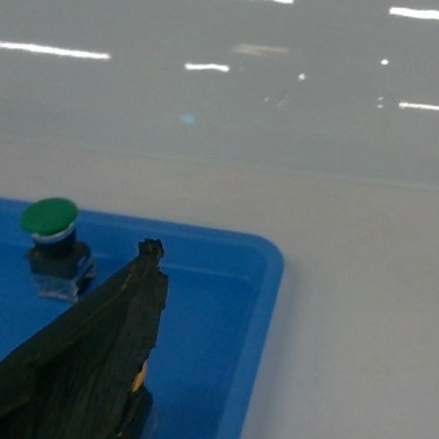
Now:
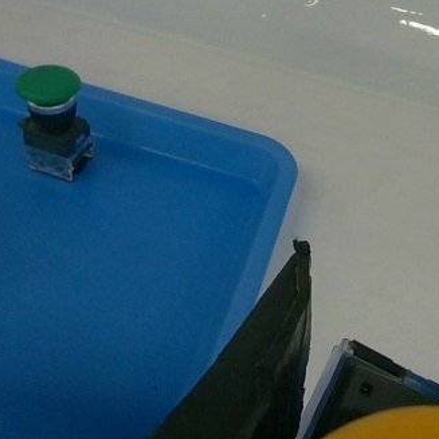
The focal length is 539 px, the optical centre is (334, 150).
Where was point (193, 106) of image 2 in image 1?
[187, 216]
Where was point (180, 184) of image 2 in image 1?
[178, 290]
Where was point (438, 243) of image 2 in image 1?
[428, 312]
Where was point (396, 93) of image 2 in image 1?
[376, 175]
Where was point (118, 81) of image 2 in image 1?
[116, 203]
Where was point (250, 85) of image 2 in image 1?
[238, 188]
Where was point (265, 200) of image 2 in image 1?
[257, 294]
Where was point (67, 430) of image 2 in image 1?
out of view
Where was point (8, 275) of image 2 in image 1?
hidden
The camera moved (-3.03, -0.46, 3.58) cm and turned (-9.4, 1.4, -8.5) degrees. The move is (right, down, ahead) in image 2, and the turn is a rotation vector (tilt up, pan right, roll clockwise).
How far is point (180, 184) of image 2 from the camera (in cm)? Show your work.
In image 1: (178, 290)
Lens distortion: small
With the camera's turn undone = (178, 290) rotated by (9.4, -1.4, 8.5) degrees = (155, 175)
Parallax in x = 155 - 180 = -25 px
Pixels from centre = 155 - 334 = -179 px
Depth = (focal length · move right - pixels from centre · move ahead) / parallax = (539 · (-3.03) - (-179) · 3.58) / (-25) = (-1633.17 - (-640.82)) / (-25) = -992.35 / (-25) = 39.7 cm
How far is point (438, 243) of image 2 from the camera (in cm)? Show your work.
In image 1: (428, 312)
Lens distortion: small
With the camera's turn undone = (428, 312) rotated by (9.4, -1.4, 8.5) degrees = (394, 230)
Parallax in x = 394 - 438 = -44 px
Pixels from centre = 394 - 334 = 60 px
Depth = (focal length · move right - pixels from centre · move ahead) / parallax = (539 · (-3.03) - 60 · 3.58) / (-44) = (-1633.17 - 214.8) / (-44) = -1847.97 / (-44) = 42.0 cm
